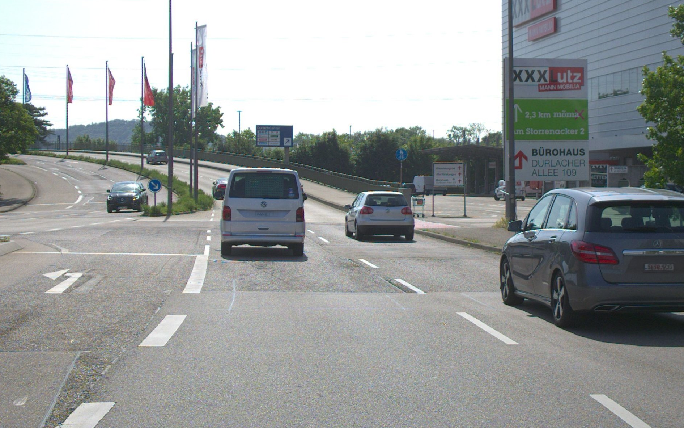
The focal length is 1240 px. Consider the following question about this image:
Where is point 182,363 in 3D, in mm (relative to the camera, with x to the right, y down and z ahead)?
(-1358, 1258, 10555)

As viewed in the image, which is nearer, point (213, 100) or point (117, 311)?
point (117, 311)

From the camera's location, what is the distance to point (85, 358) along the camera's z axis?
35.3 ft

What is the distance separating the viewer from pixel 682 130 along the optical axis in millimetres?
34971

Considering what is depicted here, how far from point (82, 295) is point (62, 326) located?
3.33 m

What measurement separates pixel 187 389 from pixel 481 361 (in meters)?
2.77

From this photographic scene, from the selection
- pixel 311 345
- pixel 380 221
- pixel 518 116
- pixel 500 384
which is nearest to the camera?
pixel 500 384

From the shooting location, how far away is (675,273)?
12320 mm

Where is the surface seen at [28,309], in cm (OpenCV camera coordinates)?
(-367, 111, 1451)

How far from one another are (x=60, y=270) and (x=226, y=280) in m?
3.37

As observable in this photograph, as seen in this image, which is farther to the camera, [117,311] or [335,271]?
[335,271]

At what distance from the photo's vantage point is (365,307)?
15.2m

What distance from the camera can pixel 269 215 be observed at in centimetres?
2620

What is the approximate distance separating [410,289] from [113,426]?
1074cm

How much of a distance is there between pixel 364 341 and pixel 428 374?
2145 mm

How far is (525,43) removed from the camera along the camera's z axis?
41.1 metres

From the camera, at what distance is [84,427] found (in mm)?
7720

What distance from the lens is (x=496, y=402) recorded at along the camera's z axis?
342 inches

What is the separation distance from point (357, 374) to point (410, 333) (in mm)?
2637

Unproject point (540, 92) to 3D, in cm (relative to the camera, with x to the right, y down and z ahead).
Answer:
(687, -417, 4291)

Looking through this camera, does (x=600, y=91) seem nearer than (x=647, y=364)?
No

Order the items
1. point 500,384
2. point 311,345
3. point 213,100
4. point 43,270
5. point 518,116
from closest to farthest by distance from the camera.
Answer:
1. point 500,384
2. point 311,345
3. point 43,270
4. point 518,116
5. point 213,100

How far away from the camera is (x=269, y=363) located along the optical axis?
10.4 metres
